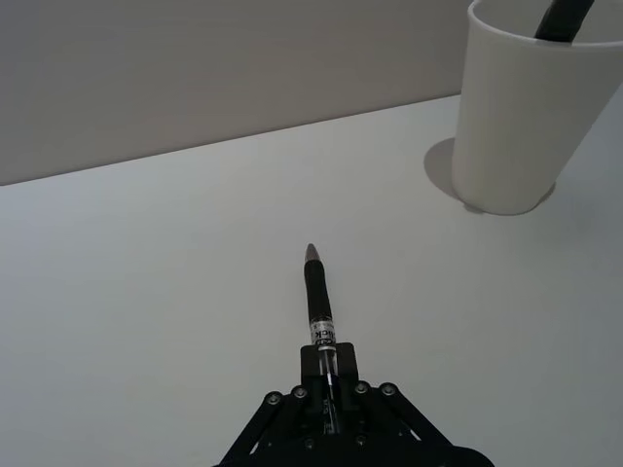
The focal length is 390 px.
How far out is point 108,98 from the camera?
10.30 inches

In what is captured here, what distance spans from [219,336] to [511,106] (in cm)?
18.4

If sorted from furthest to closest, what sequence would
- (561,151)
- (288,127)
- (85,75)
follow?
(288,127) → (85,75) → (561,151)

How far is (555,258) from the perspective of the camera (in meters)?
0.217

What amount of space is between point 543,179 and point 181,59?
0.793ft

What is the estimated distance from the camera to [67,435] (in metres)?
0.163

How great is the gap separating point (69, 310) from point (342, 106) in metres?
0.243

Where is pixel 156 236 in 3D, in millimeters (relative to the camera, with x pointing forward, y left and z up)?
(235, 96, -6)

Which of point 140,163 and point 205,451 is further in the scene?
point 140,163

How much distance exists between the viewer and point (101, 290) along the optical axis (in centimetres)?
21.0

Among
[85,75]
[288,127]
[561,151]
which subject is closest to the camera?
[561,151]

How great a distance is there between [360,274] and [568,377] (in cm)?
10.7

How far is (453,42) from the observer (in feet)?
1.017

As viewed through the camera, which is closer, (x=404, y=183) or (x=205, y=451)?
(x=205, y=451)

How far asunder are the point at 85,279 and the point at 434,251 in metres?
0.201

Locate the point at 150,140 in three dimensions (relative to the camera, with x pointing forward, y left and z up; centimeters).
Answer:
(29.1, 12.4, 6.7)

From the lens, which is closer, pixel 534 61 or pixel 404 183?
pixel 534 61

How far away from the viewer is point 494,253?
0.222 metres

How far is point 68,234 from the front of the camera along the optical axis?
9.31 inches

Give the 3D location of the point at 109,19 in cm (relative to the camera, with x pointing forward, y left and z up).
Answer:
(23.2, 12.4, 12.7)

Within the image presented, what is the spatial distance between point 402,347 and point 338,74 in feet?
0.700

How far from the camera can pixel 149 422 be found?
0.546 feet

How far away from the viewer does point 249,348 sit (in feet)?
0.617
